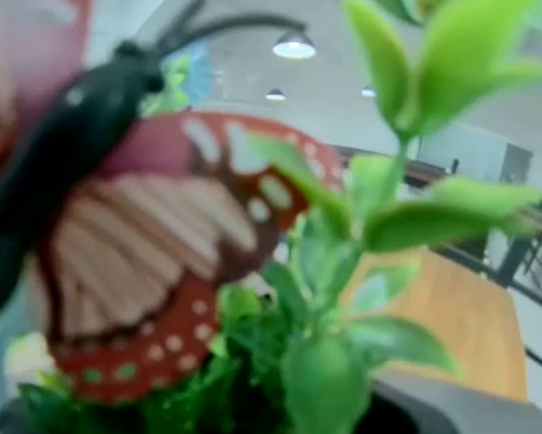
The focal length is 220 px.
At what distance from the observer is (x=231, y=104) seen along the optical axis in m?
5.83

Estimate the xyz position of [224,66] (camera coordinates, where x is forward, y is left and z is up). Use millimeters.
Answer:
(4958, 958, 3749)

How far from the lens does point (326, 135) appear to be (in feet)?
21.68

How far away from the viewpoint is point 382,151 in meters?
5.99

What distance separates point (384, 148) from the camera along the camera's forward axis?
590.9cm

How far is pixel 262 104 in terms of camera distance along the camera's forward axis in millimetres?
6240

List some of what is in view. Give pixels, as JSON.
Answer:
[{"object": "red-and-pink butterfly ornament", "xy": [50, 164]}]

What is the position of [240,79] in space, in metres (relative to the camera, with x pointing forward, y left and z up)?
(5.409, 0.641, 3.603)

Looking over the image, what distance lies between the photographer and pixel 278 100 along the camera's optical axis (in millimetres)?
6436

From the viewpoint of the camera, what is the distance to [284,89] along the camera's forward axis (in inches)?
245.48

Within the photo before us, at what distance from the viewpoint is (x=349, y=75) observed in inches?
214.63
